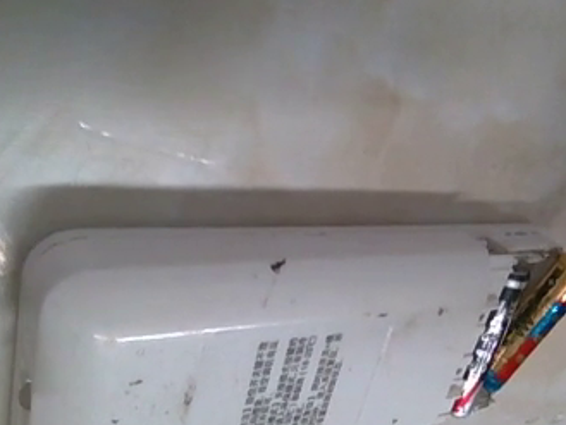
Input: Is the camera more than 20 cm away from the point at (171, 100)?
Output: no
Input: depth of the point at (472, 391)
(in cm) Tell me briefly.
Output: Looking through the camera, the point at (472, 391) is about 16.5 cm away.
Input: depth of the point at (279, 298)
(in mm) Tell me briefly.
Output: From where the picture was taken, the point at (279, 298) is about 117 mm away.
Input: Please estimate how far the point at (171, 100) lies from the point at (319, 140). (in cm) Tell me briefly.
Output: The distance from the point at (171, 100) to the point at (319, 140) is 3.1 cm.
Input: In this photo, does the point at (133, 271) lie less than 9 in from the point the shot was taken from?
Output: yes
